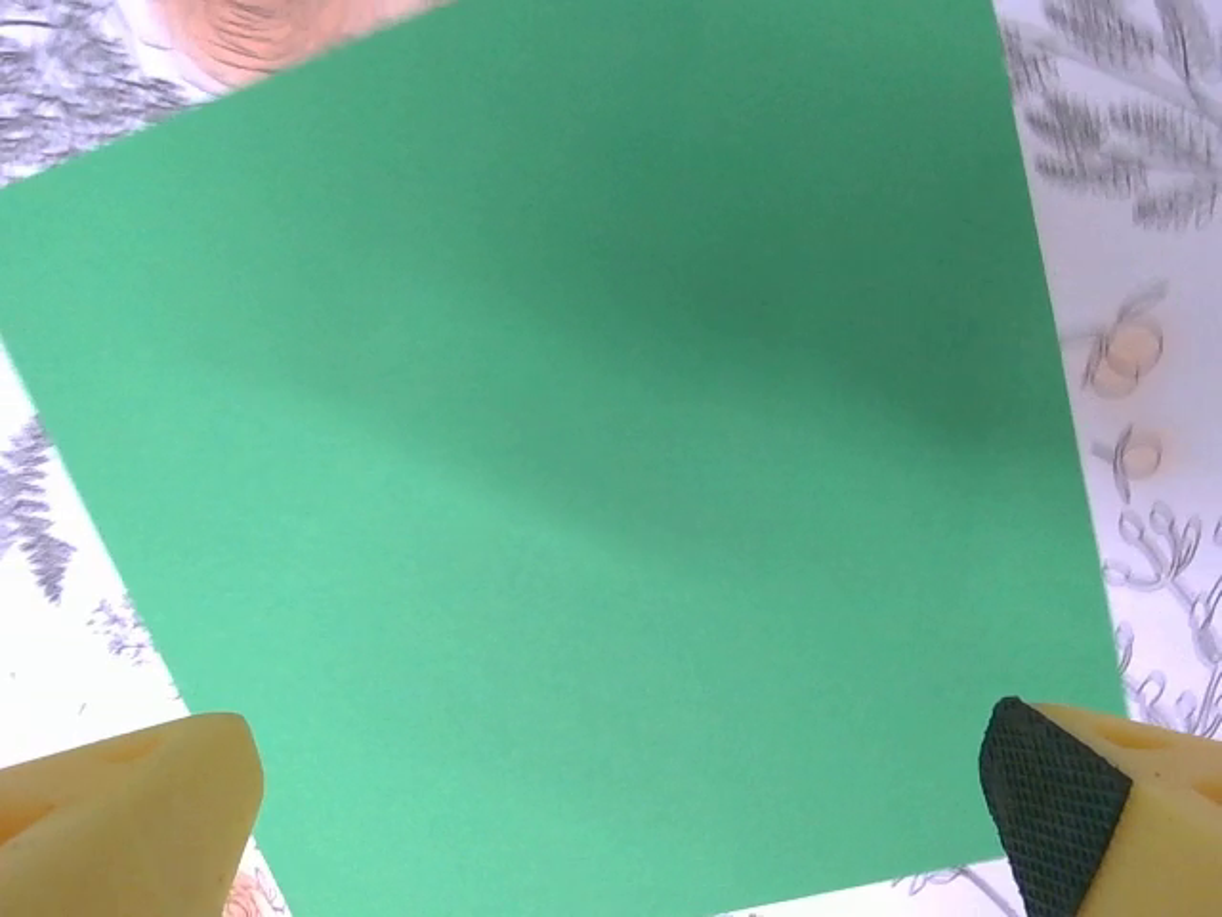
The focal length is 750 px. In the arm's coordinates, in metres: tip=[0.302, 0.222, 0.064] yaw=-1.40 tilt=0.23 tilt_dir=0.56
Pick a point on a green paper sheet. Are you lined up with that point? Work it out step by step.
Green paper sheet: at (548, 386)
Spot straight below the gripper: (646, 575)
Error right in the image ~ -0.018 m
Error up in the image ~ 0.038 m
Image right, in the arm's axes = (cos(yaw), sin(yaw)) = (cos(-1.40), sin(-1.40)) = (0.170, -0.985)
Image up, in the arm's axes = (-sin(yaw), cos(yaw)) = (0.985, 0.170)
Move = error right * image right + error up * image up = -0.018 * (0.170, -0.985) + 0.038 * (0.985, 0.170) = (0.034, 0.024) m
Goal = tip + move = (0.302, 0.222) + (0.034, 0.024) = (0.336, 0.246) m
Distance to move = sqrt(0.034**2 + 0.024**2) = 0.042 m
Lined up (within 0.02 m)? 0.042 >= 0.02, so no
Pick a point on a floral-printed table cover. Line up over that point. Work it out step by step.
Floral-printed table cover: at (1114, 77)
Spot straight below the gripper: (646, 575)
Error right in the image ~ 0.076 m
Error up in the image ~ 0.086 m
Image right, in the arm's axes = (cos(yaw), sin(yaw)) = (cos(-1.40), sin(-1.40)) = (0.170, -0.985)
Image up, in the arm's axes = (-sin(yaw), cos(yaw)) = (0.985, 0.170)
Move = error right * image right + error up * image up = 0.076 * (0.170, -0.985) + 0.086 * (0.985, 0.170) = (0.098, -0.060) m
Goal = tip + move = (0.302, 0.222) + (0.098, -0.060) = (0.400, 0.162) m
Distance to move = sqrt(0.098**2 + (-0.060)**2) = 0.115 m
Already lined up (within 0.02 m)? 0.115 >= 0.02, so no
